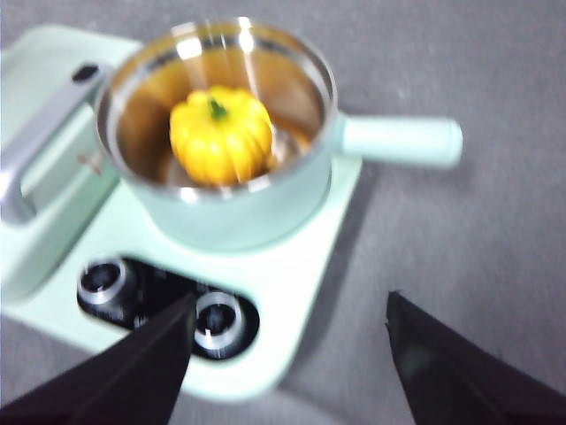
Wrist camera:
Between the steamer at (222, 213) and the yellow pumpkin at (219, 133), the one closer to the camera is the steamer.
The camera's distance to the surface at (431, 170) comes out to 391 mm.
The distance from the camera to the surface at (380, 178) exceeds that to the surface at (359, 168) by 56 mm.
The camera's distance to the surface at (127, 307) comes out to 275 mm.
Relative to the camera, the surface at (225, 139) sits at a depth of 290 mm.
